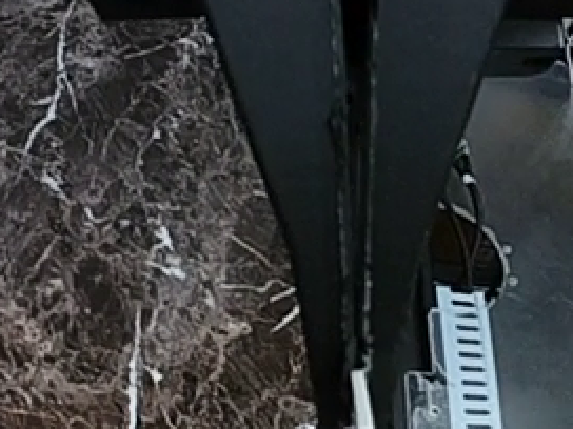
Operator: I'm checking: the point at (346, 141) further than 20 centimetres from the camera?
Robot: No.
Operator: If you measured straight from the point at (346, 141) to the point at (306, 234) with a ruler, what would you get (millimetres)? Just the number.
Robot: 15
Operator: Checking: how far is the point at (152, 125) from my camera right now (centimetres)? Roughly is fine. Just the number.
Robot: 56
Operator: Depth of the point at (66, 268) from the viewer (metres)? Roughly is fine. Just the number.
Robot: 0.46
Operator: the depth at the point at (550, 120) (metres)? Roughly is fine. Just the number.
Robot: 0.68
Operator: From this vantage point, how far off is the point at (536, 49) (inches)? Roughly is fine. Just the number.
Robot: 6
